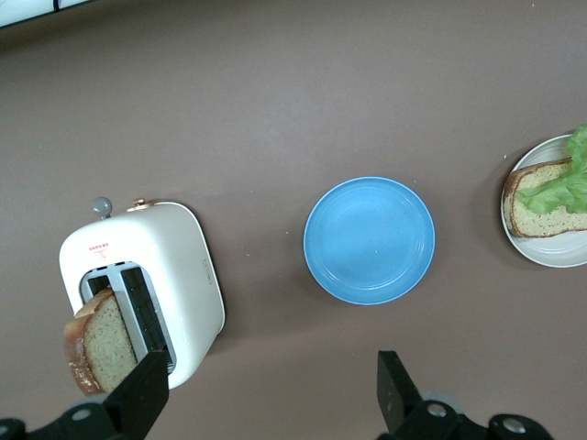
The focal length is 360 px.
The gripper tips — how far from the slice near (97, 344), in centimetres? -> The fingertips are 29.7 centimetres from the slice near (97, 344).
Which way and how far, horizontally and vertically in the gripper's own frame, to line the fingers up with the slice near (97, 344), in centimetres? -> To line the gripper up with the slice near (97, 344) in its own frame, it should move 20.1 centimetres to the left and 8.4 centimetres down.
